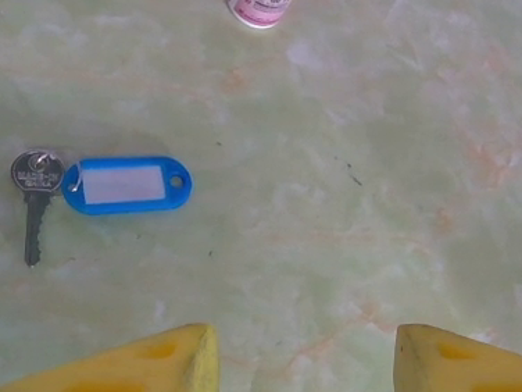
To center the gripper on the key @ (32, 194), go left or right?
Left.
Is the key @ (32, 194) still farther away than 5 cm along the line the tool tip is pointing?
Yes.
What's the range from the camera to the blue plastic tag @ (127, 187)?
20.7 cm.
Sighting down the gripper, is the blue plastic tag @ (127, 187) within 4 cm of that line?
No.
